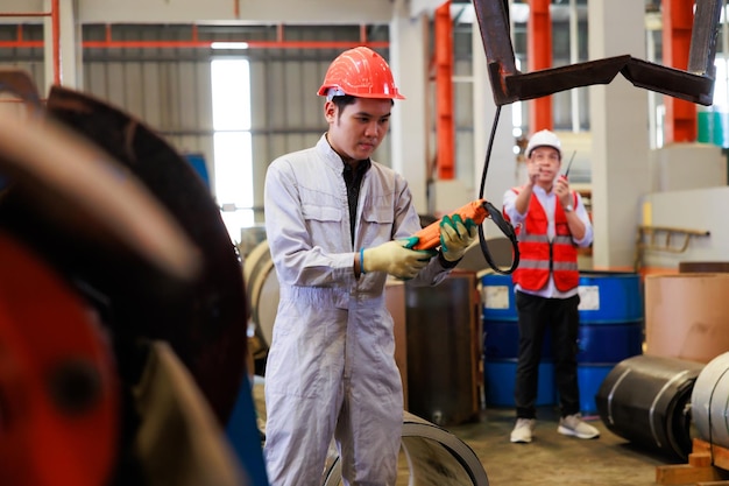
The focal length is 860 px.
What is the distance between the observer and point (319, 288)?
228 centimetres

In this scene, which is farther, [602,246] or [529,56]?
[529,56]

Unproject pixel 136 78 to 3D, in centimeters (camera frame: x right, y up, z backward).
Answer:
(-446, 321, -1683)

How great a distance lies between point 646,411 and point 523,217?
1218 millimetres

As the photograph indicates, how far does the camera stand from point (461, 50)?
1734cm

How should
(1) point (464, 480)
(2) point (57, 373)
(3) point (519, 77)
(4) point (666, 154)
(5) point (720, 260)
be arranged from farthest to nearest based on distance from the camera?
1. (4) point (666, 154)
2. (5) point (720, 260)
3. (1) point (464, 480)
4. (3) point (519, 77)
5. (2) point (57, 373)

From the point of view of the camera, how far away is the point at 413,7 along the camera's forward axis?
36.0 ft

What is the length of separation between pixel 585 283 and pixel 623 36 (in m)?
3.14

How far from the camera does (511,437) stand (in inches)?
193

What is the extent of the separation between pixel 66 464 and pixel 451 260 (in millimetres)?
1715

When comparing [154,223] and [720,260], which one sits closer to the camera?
[154,223]

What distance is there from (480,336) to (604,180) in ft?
8.68

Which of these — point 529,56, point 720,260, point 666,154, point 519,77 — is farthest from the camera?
point 529,56

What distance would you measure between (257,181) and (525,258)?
495 inches

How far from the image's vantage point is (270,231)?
2.34 meters

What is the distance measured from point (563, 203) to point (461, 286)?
94 cm

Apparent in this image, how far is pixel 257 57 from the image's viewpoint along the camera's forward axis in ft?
55.8

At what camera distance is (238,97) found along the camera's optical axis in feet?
55.8

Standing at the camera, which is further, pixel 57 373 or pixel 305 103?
pixel 305 103

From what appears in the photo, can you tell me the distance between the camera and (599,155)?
7789mm

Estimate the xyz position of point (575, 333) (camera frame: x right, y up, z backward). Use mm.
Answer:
(1220, -524, -4961)

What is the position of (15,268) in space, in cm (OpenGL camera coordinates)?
(-27, -2, -66)

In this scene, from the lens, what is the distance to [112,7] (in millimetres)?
10828
